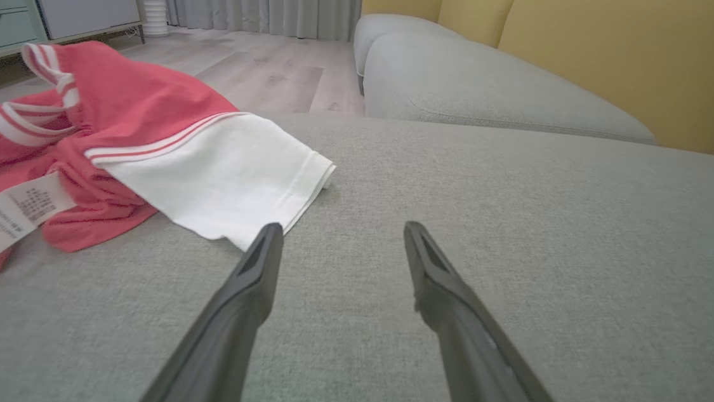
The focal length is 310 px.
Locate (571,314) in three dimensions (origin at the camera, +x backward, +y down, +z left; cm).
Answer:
(-17.4, 6.3, -11.9)

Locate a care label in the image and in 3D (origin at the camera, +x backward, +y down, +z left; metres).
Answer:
(5, 215), at (-0.152, 0.008, 0.192)

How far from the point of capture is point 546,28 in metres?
1.17

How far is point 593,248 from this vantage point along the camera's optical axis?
0.713ft

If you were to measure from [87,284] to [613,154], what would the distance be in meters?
0.51

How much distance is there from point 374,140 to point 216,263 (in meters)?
0.21

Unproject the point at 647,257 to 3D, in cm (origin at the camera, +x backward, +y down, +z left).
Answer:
(-21.6, 3.9, -20.1)

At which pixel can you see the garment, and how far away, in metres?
(126, 110), 0.213 metres

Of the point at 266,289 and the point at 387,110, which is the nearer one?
the point at 266,289

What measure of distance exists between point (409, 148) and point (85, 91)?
272mm

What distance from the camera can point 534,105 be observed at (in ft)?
2.10

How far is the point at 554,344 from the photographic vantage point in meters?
0.16

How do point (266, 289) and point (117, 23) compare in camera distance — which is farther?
point (117, 23)

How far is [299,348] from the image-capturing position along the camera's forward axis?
0.469ft

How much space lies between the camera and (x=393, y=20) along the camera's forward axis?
2.01m

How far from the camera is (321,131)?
344 millimetres

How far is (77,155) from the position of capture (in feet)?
0.58

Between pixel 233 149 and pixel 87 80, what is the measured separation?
0.387 feet

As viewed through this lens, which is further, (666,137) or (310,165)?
(666,137)
